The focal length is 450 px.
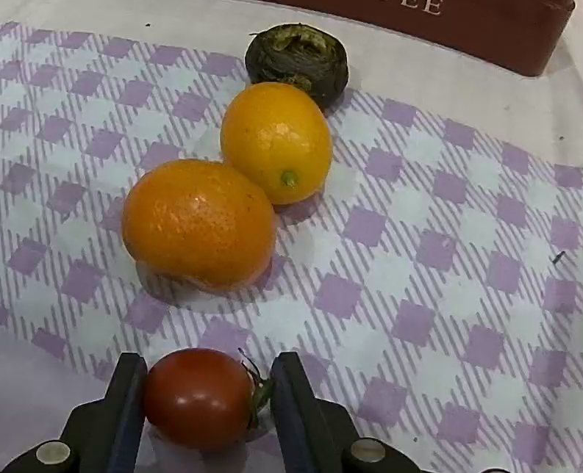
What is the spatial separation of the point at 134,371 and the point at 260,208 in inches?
2.08

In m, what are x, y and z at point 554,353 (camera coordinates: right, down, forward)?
(0.092, 0.038, 0.134)

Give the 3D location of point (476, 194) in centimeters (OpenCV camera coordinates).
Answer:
(6.9, -1.6, 15.9)

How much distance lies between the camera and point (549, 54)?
17.9cm

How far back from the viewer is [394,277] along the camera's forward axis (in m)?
0.144

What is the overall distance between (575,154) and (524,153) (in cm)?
2.8

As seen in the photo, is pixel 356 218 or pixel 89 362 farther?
pixel 356 218

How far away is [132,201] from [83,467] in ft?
0.225

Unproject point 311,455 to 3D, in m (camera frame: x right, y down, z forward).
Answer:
(0.005, 0.042, 0.080)

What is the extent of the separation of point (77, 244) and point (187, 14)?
127 mm

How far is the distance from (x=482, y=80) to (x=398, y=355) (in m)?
0.131

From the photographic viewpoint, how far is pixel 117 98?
173 millimetres

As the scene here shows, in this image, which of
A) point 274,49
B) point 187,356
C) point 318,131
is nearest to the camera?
point 187,356

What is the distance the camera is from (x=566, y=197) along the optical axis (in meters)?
0.159

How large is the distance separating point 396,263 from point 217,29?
0.434ft

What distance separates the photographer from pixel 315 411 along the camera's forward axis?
0.093 meters

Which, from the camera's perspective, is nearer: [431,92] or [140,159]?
[140,159]

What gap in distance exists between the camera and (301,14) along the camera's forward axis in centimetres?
20.0

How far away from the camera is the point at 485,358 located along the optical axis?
133 millimetres

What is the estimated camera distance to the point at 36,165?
0.158 metres

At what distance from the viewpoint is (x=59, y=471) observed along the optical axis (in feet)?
0.214

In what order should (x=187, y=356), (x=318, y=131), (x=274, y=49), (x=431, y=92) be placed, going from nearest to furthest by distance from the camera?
(x=187, y=356) → (x=318, y=131) → (x=274, y=49) → (x=431, y=92)

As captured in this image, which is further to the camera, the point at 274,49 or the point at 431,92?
the point at 431,92
